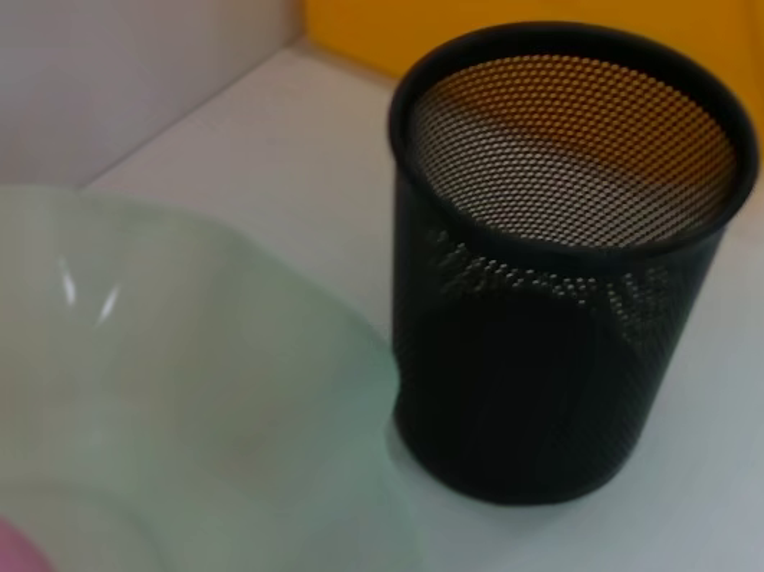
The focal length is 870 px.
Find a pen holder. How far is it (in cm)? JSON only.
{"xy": [569, 289], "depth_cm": 18.1}
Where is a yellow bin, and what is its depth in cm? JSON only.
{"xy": [691, 26], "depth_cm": 28.5}
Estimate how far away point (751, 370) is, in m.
0.286
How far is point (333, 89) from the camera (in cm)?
37.1
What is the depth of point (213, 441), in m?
0.247
